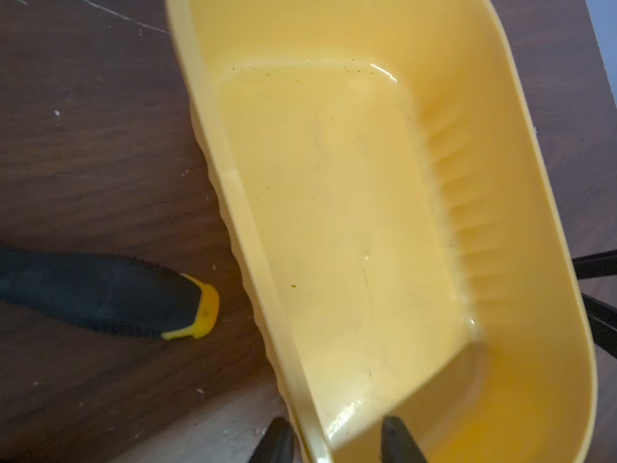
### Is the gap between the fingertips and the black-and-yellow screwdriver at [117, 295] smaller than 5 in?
Yes

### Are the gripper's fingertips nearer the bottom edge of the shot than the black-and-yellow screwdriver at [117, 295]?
Yes

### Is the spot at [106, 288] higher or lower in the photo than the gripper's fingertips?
Higher

